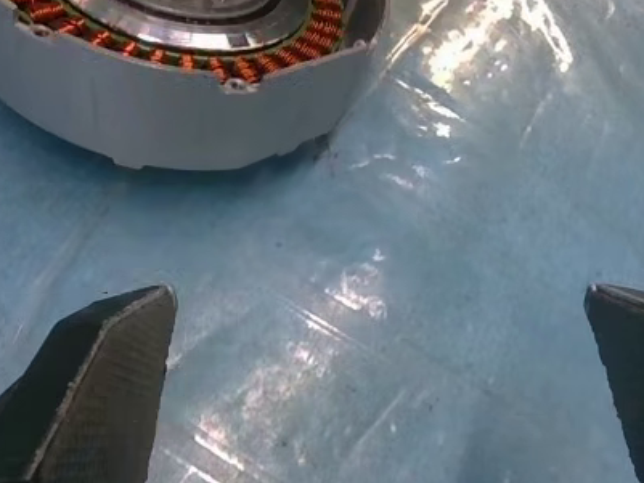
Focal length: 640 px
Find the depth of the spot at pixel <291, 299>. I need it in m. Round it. 0.13 metres
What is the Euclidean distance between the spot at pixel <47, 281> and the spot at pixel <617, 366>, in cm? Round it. 10 centimetres
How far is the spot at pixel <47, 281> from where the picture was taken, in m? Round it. 0.12 metres
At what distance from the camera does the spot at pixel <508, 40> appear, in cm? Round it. 22 centimetres
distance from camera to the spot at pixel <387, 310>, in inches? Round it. 5 inches
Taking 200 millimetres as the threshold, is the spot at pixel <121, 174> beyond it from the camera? no
